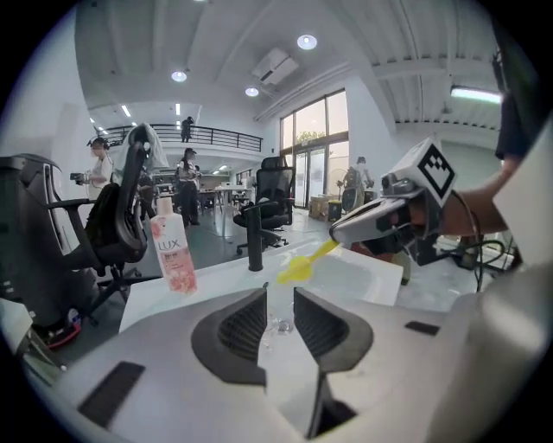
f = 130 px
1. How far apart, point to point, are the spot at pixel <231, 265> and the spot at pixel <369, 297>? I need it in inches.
Approximately 15.6 in.
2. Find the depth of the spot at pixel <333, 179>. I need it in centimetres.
Approximately 386.7 cm.
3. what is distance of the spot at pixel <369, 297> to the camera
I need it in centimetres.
Approximately 26.1 cm.
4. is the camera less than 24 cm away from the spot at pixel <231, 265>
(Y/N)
N.
